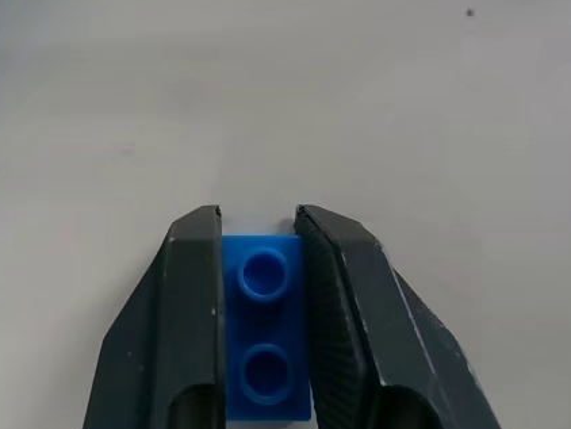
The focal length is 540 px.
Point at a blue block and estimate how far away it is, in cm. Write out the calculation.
Location: (265, 330)
Endpoints: (264, 234), (269, 420)
Apparent size = sqrt((269 - 264)**2 + (420 - 234)**2) = 186 px
Physical size ~ 3.0 cm
Depth = focal length * physical size / apparent size = 540 * 3.0 / 186 = 8.7 cm
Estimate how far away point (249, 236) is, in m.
0.092
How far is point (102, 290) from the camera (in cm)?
9.9
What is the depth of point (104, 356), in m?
0.065
